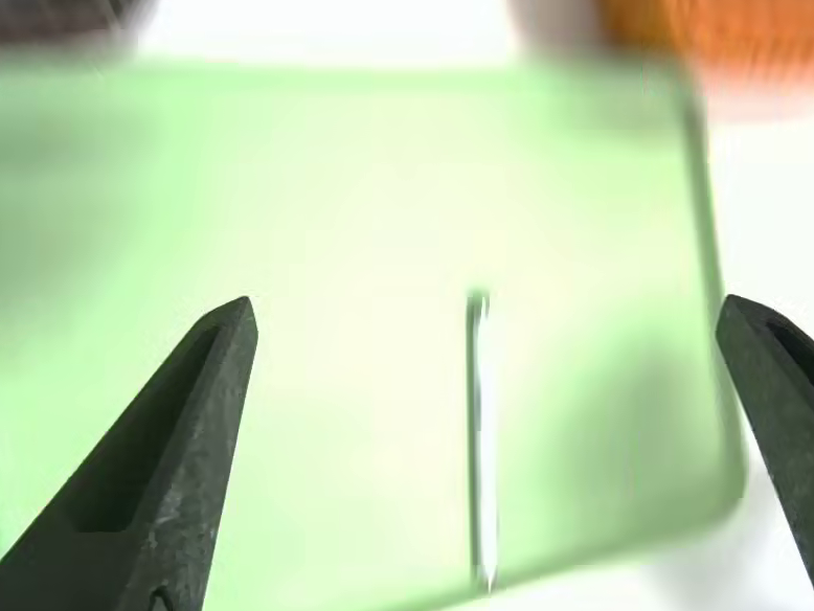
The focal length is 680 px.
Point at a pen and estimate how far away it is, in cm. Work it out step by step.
Location: (481, 445)
Edge pixels: (479, 291), (484, 591)
Apparent size = √((484 − 479)² + (591 − 291)²) = 300 px
Actual size ≈ 15.1 cm
Distance from the camera = focal length × actual size ÷ apparent size = 680 × 15.1 ÷ 300 = 34.2 cm
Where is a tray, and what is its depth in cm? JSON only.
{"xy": [84, 225], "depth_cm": 28.0}
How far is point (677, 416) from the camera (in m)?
0.39
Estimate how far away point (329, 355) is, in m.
0.32
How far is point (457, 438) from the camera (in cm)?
33.7
